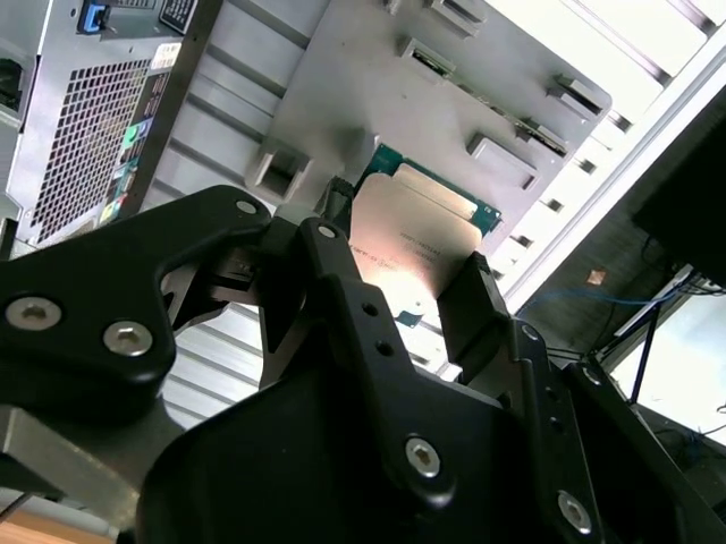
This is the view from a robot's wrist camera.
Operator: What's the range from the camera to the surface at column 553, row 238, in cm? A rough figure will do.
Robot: 40 centimeters
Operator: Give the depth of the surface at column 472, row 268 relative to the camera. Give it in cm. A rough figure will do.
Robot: 15 centimeters
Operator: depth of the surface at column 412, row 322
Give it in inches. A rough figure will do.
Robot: 6 inches
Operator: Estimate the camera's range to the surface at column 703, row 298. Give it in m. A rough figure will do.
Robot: 1.26 meters
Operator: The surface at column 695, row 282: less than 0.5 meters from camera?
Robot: no
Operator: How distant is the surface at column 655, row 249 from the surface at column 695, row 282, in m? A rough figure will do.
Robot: 0.17 meters
